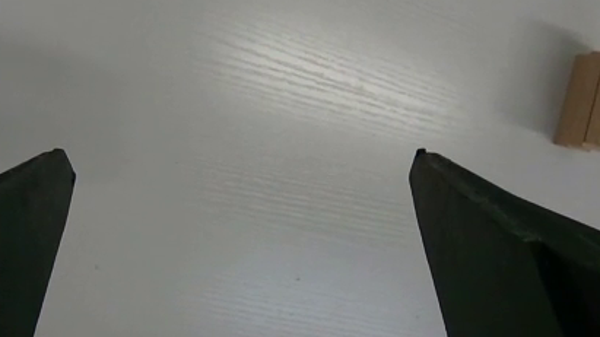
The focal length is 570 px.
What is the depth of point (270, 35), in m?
0.388
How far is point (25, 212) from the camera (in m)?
0.121
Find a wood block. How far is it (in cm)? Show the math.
Pixel: (587, 66)
Opposite edges: (567, 146), (590, 53)
Apparent size = √((590 − 567)² + (146 − 53)²) = 96 px
Physical size ≈ 7.5 cm
Distance = focal length × physical size / apparent size = 570 × 7.5 / 96 = 44.5 cm
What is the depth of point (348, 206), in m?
0.414
